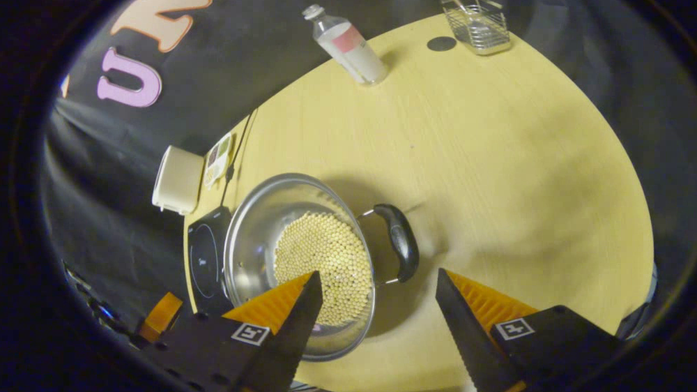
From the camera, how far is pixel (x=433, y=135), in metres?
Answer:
Roughly 0.252 metres.
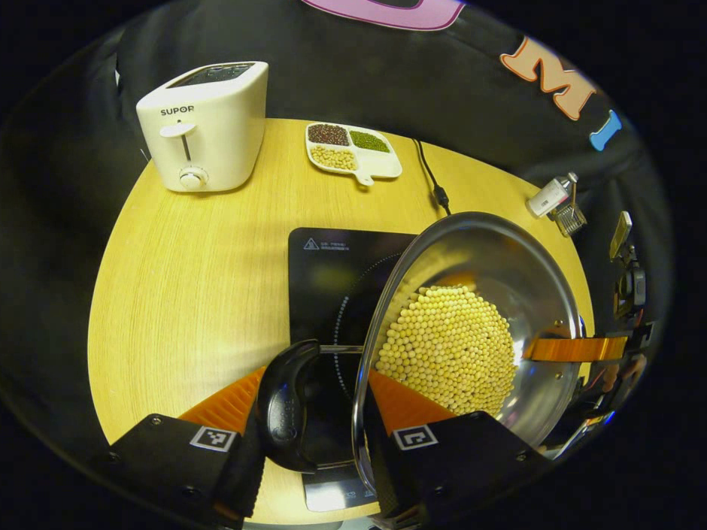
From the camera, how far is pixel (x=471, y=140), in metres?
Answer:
Roughly 0.437 metres.
